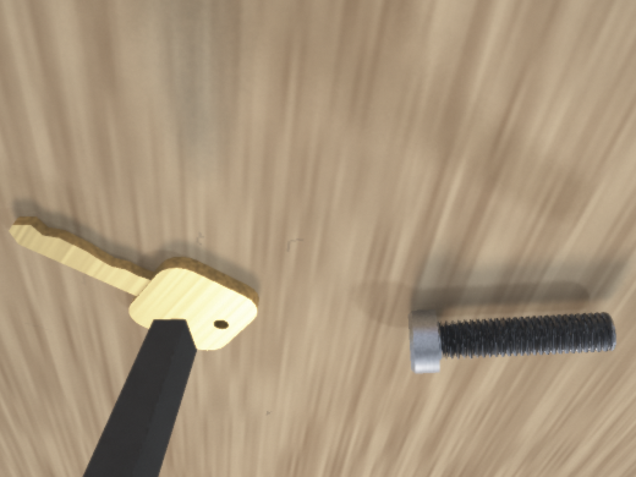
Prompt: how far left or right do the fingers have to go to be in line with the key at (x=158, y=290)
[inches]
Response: The side-to-side move that centers the gripper on the key at (x=158, y=290) is 2.6 in left.

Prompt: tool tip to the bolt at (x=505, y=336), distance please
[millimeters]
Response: Measured at the fingertips, my distance to the bolt at (x=505, y=336) is 31 mm.

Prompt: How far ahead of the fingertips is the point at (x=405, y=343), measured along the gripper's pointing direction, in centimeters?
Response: The forward offset of the point at (x=405, y=343) from the gripper's fingertips along the gripper's pointing direction is 2.3 cm.

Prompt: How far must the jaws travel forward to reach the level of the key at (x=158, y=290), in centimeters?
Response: Measured along the approach axis, the fingertips are short of the key at (x=158, y=290) by 1.9 cm.

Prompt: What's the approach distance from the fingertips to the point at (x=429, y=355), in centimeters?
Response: The point at (x=429, y=355) lies ahead of the gripper tips, along the gripper axis, by 0.9 cm.

